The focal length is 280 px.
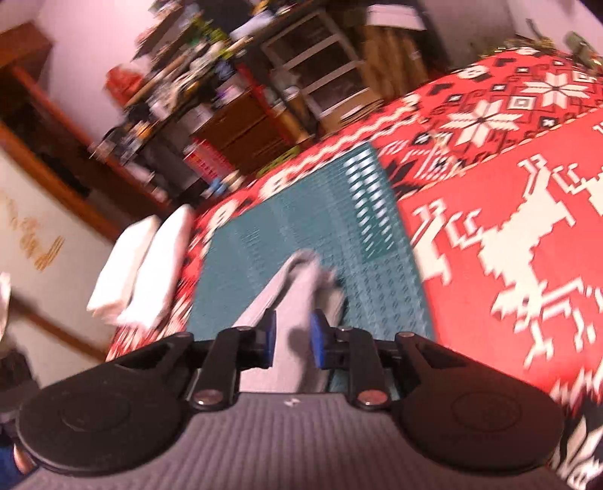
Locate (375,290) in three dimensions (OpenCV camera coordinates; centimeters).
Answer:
(6.6, 3.3, 21.1)

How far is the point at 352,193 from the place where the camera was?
300mm

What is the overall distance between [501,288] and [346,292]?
0.126 meters

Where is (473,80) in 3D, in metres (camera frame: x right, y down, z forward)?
(0.255, -0.233, 0.274)

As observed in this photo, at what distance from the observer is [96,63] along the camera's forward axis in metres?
1.473

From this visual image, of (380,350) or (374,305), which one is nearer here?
(380,350)

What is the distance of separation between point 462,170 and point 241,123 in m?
1.645

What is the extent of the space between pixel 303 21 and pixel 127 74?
1317 mm

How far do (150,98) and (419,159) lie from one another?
200.4 cm

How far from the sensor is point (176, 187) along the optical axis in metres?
2.168

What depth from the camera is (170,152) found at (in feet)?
7.246

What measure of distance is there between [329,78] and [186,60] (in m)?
0.969

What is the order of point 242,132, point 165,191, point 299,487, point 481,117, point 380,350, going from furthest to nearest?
point 165,191, point 242,132, point 481,117, point 380,350, point 299,487

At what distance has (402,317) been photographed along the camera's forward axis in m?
0.183

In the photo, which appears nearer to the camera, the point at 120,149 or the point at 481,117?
the point at 481,117

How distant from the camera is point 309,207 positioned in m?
0.338

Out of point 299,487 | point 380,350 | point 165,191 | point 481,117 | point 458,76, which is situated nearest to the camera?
point 299,487

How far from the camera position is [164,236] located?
0.516 metres

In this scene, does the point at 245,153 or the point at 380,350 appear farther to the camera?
the point at 245,153

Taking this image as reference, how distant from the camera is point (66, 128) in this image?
4.956 ft

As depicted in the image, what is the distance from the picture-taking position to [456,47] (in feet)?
3.191

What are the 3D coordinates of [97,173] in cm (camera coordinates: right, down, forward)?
(-188.6, -72.8, 218.6)

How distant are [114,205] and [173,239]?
266.3cm
